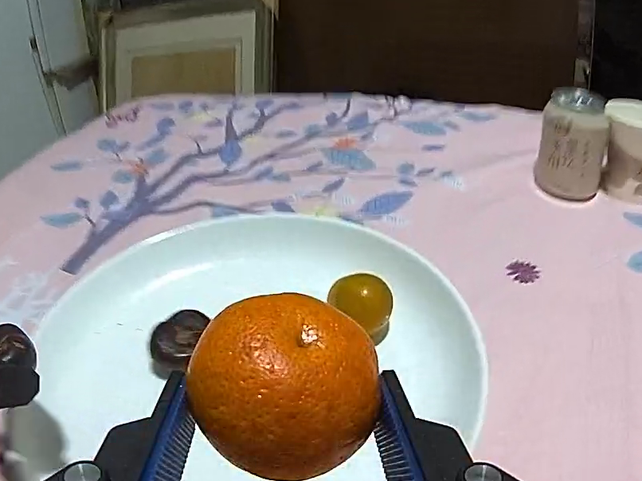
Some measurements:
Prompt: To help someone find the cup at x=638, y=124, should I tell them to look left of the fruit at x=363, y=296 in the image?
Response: No

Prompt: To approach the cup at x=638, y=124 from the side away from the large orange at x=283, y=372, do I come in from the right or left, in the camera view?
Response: Right

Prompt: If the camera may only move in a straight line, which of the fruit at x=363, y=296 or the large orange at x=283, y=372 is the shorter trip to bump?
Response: The large orange

